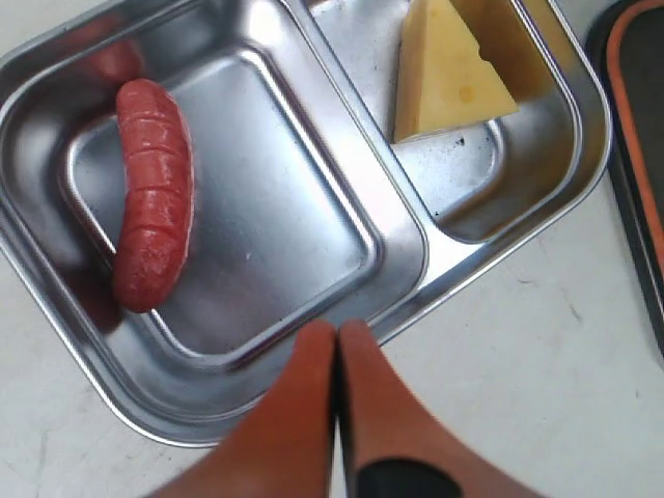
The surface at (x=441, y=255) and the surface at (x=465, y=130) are 8.5 cm apart.
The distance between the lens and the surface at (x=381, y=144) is 20.3 cm.
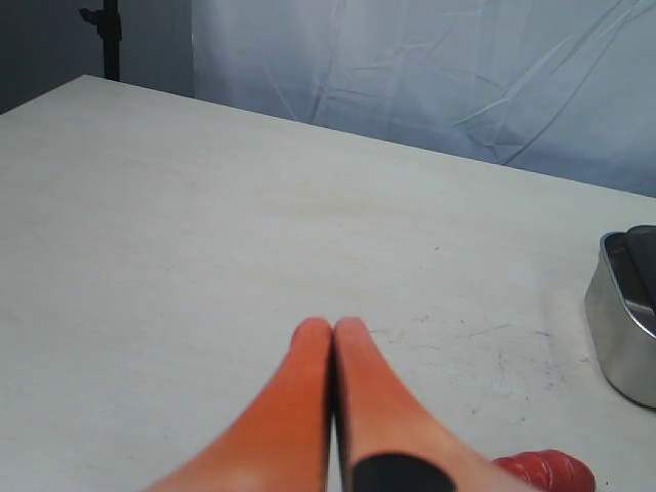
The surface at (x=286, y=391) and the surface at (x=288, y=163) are 51.1 cm apart.
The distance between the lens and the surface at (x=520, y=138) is 73.0 cm.
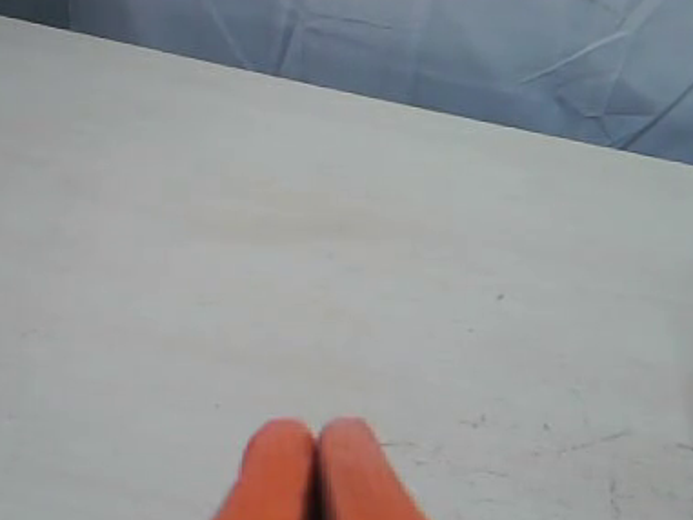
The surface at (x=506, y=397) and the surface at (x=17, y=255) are 24.7 cm apart.
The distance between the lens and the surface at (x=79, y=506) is 32.2 cm.
